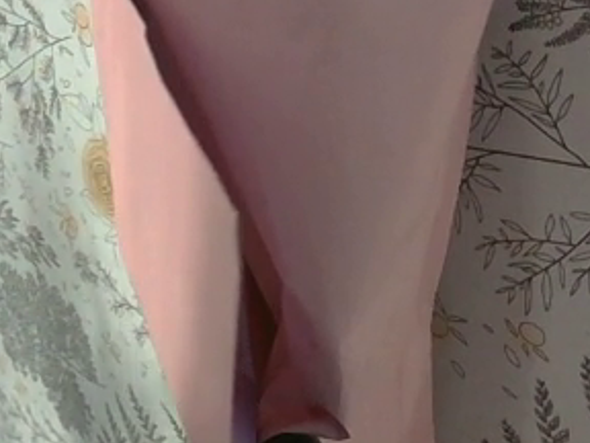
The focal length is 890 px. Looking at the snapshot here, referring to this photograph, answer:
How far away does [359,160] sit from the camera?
0.124m

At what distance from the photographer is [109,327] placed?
17.23 inches

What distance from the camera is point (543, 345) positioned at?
240 mm

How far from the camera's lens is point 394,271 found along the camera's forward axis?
128mm

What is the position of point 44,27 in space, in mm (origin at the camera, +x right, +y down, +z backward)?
(-111, -85, -394)

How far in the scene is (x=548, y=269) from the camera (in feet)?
0.760

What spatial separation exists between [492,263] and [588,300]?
3.0 cm

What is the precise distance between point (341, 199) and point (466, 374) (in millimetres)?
154

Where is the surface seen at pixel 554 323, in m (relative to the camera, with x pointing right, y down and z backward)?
(0.068, 0.027, -0.235)

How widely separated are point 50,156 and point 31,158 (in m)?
0.023

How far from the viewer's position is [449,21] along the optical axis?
0.120 metres

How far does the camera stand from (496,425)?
0.261 m

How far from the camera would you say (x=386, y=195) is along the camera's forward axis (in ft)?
0.408

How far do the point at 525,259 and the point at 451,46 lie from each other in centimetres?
12.7

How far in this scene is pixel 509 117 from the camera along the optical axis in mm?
228

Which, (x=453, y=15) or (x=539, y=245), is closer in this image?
(x=453, y=15)

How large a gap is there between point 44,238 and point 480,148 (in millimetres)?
293

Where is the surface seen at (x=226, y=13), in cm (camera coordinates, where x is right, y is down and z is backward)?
(-0.9, -2.8, -12.1)

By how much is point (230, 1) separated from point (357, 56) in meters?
0.019
